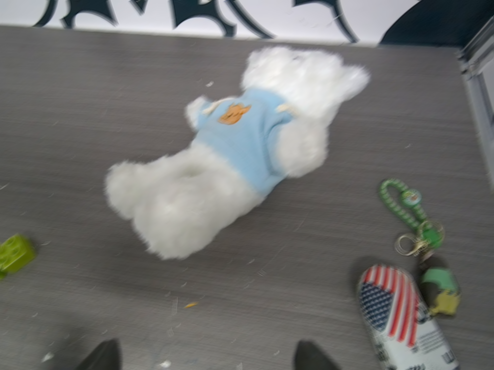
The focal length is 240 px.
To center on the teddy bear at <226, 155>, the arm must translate right.
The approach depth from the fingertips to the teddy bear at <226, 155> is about 0.189 meters.
